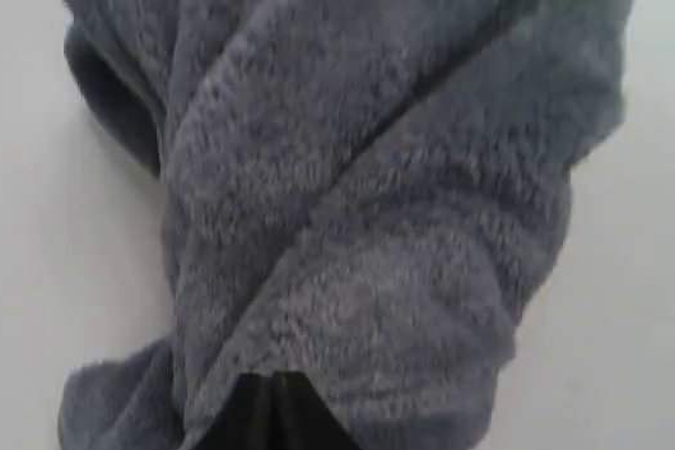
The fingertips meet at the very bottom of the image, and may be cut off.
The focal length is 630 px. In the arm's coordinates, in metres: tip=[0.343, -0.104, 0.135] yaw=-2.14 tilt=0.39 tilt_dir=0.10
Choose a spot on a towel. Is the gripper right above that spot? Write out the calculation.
Towel: at (364, 159)
Where the gripper would land: (358, 330)
Error right in the picture ≈ 0.011 m
Error up in the picture ≈ 0.061 m
Picture right, in the arm's axes = (cos(yaw), sin(yaw)) = (cos(-2.14), sin(-2.14)) = (-0.539, -0.842)
Picture up, in the arm's axes = (-sin(yaw), cos(yaw)) = (0.842, -0.539)
Move = error right * picture right + error up * picture up = 0.011 * (-0.539, -0.842) + 0.061 * (0.842, -0.539) = (0.045, -0.042) m
Target = tip + move = (0.343, -0.104) + (0.045, -0.042) = (0.388, -0.146) m
Length of the move = sqrt(0.045^2 + (-0.042)^2) = 0.062 m
Lined up (within 0.02 m)? 0.062 >= 0.02, so no
